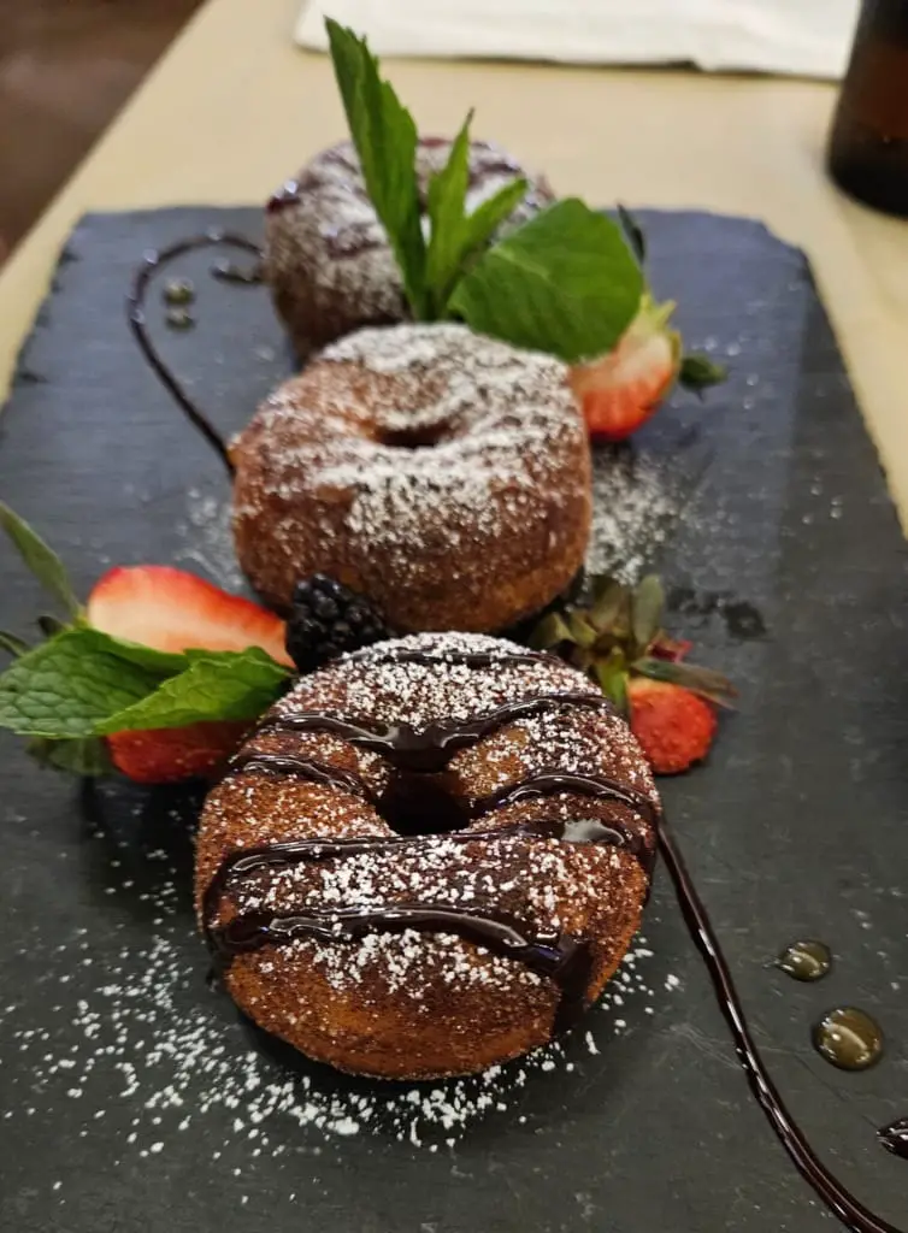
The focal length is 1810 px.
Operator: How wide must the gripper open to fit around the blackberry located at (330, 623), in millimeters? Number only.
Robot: 19
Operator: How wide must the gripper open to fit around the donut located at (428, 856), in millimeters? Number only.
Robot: 82
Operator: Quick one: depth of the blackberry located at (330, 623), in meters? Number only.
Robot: 0.351
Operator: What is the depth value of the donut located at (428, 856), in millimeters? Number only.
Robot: 306
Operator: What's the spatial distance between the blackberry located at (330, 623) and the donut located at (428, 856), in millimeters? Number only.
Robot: 62
